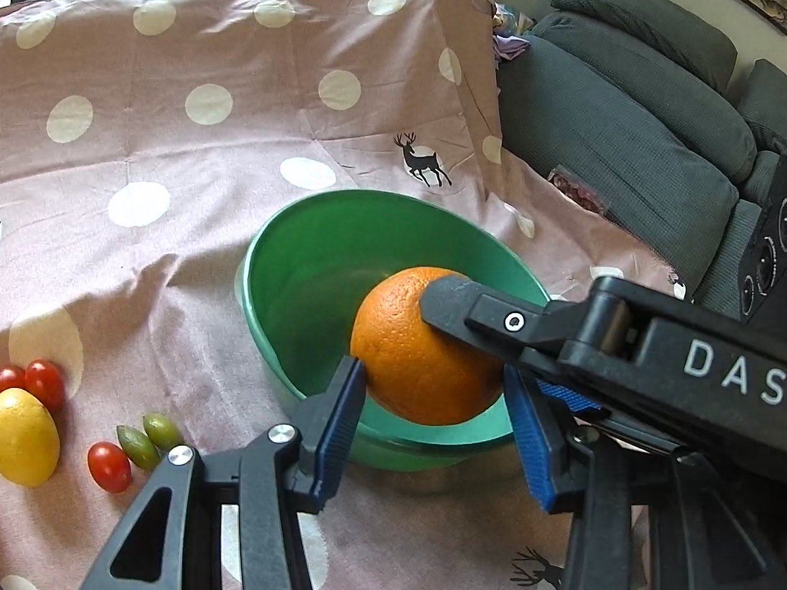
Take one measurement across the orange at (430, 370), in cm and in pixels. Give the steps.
True size: about 5.3 cm
Endpoints: (385, 280), (457, 423)
Size in pixels = sqrt((457 - 385)^2 + (423 - 280)^2) = 160 px
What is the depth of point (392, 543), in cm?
13.8
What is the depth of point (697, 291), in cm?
58.5
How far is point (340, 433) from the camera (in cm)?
8.3
